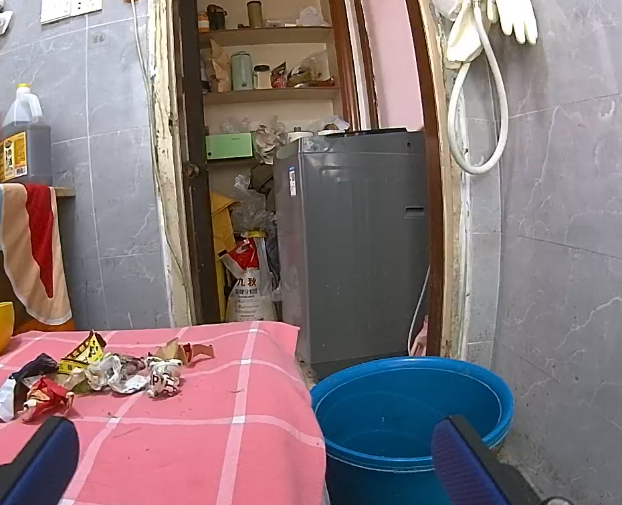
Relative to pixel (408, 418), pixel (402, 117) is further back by 111 cm.
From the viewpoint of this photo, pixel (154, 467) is 23 cm away.
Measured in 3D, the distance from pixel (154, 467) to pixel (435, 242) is 100 cm.
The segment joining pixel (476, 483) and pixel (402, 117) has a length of 178 cm.
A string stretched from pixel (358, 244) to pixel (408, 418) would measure 82 cm.
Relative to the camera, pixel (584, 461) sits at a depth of 63 cm.
